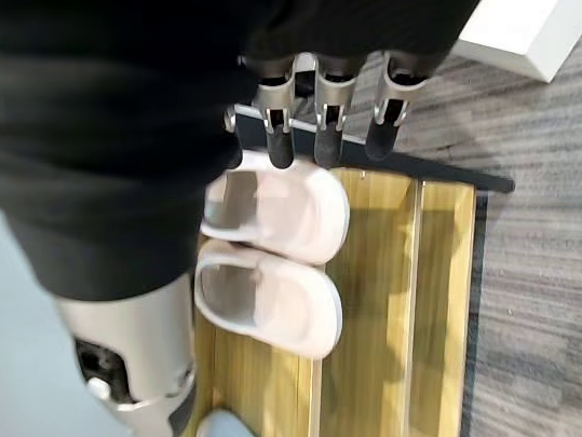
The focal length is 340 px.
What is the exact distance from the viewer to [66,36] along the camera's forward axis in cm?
3.5

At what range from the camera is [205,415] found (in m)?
0.468

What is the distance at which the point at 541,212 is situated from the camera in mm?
580

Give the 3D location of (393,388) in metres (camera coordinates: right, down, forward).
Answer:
(0.137, 0.230, 0.456)

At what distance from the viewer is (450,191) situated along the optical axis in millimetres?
584

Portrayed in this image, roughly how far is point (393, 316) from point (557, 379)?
325mm

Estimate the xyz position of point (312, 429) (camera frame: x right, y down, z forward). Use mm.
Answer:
(22, 214, 335)

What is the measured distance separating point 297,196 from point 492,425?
60.7cm

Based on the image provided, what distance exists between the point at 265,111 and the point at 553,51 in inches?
22.52

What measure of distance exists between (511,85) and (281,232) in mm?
539

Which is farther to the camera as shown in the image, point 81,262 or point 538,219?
point 538,219

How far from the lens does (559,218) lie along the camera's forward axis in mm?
562

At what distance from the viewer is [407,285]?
1.453 feet

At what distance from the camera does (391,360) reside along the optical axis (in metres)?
0.459

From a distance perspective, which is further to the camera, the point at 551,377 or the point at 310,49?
the point at 551,377

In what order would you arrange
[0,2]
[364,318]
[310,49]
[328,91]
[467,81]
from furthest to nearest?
[467,81]
[364,318]
[328,91]
[310,49]
[0,2]

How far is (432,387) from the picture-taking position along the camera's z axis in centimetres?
59.5

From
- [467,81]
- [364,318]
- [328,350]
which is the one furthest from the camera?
[467,81]

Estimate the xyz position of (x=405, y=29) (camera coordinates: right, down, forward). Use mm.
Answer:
(22, -37, 70)

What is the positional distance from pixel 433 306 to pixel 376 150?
503 millimetres

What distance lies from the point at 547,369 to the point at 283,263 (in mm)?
523

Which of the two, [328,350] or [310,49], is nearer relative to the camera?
[310,49]

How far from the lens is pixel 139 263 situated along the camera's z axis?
49 mm
